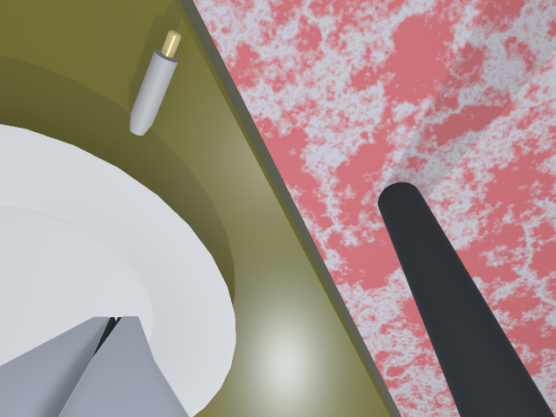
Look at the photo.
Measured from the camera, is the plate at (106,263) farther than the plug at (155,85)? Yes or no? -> Yes
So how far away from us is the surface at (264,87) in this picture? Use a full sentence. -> The picture puts the surface at (264,87) at a depth of 79.7 cm.
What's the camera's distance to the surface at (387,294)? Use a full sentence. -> The distance between the lens and the surface at (387,294) is 103.3 cm.
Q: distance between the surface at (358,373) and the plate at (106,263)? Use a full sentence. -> Taking depth into account, the surface at (358,373) and the plate at (106,263) are 17.8 cm apart.
